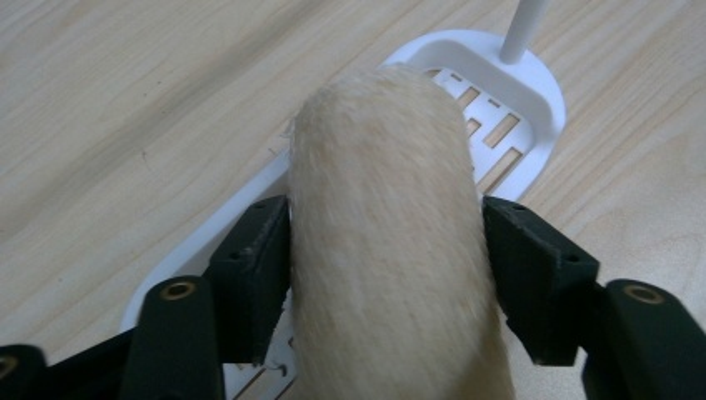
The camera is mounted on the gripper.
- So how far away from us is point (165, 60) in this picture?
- Close to 0.158 meters.
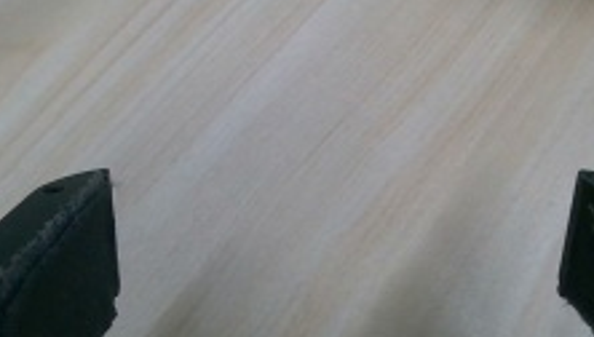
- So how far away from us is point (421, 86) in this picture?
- Close to 0.151 meters.
